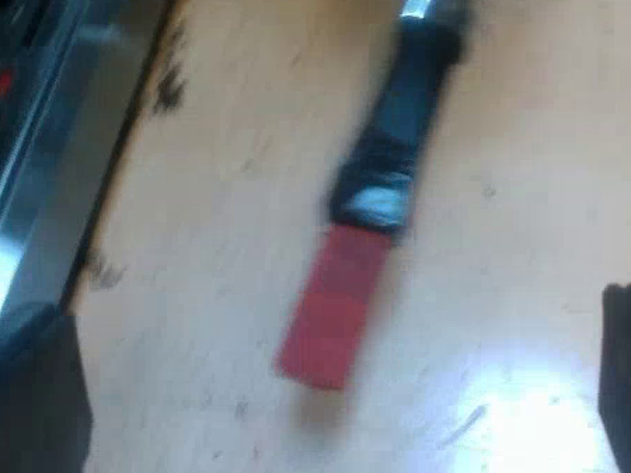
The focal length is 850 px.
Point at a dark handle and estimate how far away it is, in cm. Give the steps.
Position in the image: (375, 185)
Endpoints: (363, 226), (430, 22)
Size in pixels = √((430 - 363)² + (226 - 22)²) = 215 px
True size ≈ 8.4 cm
Distance from the camera = focal length × true size / size in pixels = 850 × 8.4 / 215 = 33.2 cm
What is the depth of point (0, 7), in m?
0.341
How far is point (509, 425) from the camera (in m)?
0.300
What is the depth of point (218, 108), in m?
0.374
